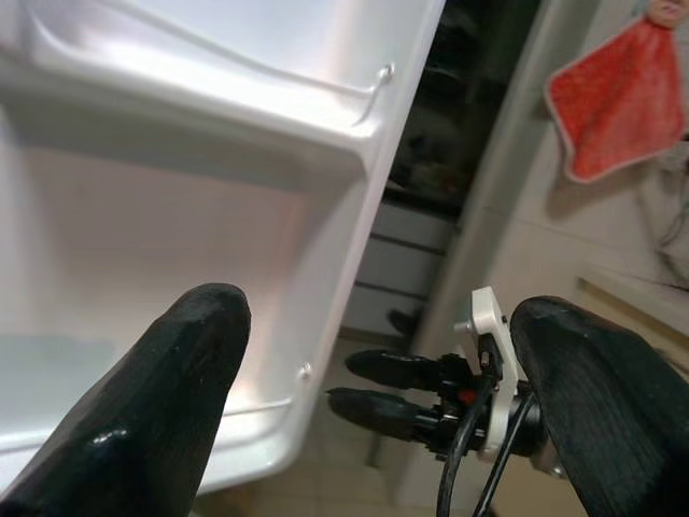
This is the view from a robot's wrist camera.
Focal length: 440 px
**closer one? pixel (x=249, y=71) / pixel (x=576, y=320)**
Pixel (x=576, y=320).

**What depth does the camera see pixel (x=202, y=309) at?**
8.1 cm.

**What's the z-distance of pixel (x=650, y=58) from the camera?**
77.9 cm.

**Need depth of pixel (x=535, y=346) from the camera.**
9.0 cm.

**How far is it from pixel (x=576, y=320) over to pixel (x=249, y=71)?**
22.3 cm.

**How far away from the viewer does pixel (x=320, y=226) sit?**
29.7 cm.

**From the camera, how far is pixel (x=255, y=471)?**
28.9 cm.

